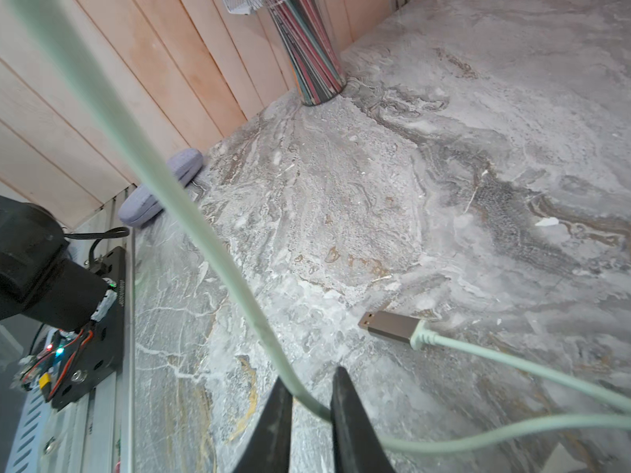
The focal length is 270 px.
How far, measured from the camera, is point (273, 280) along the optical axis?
24.8 centimetres

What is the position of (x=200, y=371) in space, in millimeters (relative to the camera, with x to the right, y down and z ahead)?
(-95, 105, 219)

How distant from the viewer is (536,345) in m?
0.148

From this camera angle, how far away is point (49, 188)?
0.494m

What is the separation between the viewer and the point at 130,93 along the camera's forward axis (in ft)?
1.588

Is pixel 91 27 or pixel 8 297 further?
pixel 91 27

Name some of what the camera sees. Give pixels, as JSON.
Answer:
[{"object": "thin mint cable", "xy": [204, 229]}]

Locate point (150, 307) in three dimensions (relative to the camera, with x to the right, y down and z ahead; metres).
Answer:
(-0.184, 0.074, 0.292)

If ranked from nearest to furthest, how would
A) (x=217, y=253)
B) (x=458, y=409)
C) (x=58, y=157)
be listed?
(x=217, y=253)
(x=458, y=409)
(x=58, y=157)

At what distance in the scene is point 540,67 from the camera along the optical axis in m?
0.280

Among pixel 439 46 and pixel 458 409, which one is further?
pixel 439 46

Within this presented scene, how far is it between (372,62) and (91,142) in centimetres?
53.6

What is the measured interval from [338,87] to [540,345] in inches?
15.85

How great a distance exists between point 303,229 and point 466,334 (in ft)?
0.538

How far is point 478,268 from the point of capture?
184 millimetres

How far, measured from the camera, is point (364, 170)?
0.290m

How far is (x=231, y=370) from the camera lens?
0.687 ft

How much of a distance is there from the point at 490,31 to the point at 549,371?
16.31 inches
